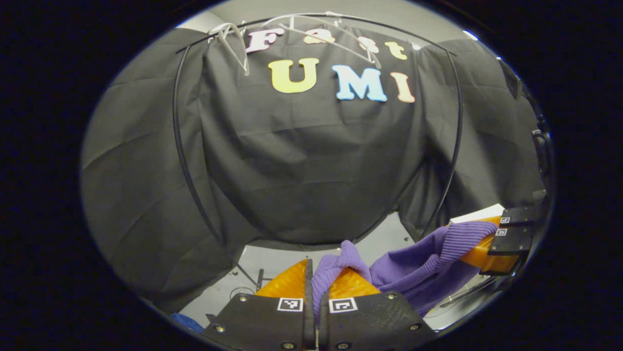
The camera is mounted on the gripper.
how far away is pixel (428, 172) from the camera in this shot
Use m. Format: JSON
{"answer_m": 0.854}
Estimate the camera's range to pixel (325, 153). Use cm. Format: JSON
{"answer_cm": 78.7}
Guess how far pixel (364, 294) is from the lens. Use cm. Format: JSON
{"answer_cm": 6.9}
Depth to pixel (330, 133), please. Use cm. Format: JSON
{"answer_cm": 75.8}
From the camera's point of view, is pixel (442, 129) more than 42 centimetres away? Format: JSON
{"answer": true}
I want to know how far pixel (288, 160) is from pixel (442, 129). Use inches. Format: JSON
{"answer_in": 37.9}
